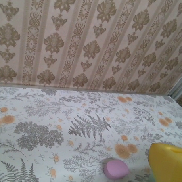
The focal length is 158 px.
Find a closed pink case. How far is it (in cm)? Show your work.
Location: (116, 170)
Edges: (103, 169), (128, 169)
Span in pixels = 128 - 103 = 25 px
Real span ~ 6.3 cm
Distance = focal length * real span / span in pixels = 158 * 6.3 / 25 = 39.8 cm
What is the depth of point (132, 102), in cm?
67.4
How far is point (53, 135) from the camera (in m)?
0.43
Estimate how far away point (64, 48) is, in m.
0.54
